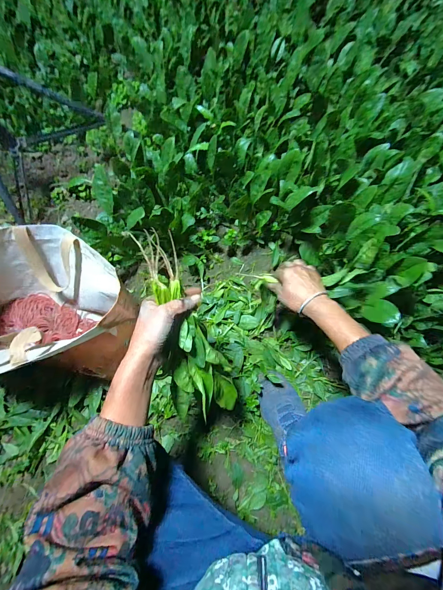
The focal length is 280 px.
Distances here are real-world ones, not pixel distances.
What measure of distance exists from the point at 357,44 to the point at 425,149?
0.369 metres

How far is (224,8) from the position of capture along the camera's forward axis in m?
0.818

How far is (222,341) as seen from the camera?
2.202ft

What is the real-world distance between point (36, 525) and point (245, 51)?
1.053 meters

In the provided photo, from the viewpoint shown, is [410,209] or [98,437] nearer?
[98,437]

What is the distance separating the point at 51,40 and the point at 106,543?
1204 mm

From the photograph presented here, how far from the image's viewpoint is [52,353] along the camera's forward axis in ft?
1.500

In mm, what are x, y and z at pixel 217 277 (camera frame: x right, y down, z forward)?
(-11, -48, 753)

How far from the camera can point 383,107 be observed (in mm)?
642

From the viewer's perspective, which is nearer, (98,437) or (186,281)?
(98,437)

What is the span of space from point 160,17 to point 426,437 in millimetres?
1164

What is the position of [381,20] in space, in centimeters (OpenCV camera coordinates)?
(45.8, -78.8, 80.7)

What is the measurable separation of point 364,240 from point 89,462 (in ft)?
1.819

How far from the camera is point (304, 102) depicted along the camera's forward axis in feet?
2.421

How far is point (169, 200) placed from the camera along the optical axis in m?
0.669

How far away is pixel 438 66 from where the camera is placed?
2.353ft

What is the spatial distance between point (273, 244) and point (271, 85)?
1.269 ft

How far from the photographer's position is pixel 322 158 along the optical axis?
0.632 meters

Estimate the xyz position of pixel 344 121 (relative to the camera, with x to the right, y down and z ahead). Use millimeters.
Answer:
(294, -416, 677)

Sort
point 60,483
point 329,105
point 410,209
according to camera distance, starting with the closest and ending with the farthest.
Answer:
point 60,483 → point 410,209 → point 329,105

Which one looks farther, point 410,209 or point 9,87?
point 9,87

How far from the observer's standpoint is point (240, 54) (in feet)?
2.565

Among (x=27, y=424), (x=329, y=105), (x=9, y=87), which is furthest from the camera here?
(x=9, y=87)
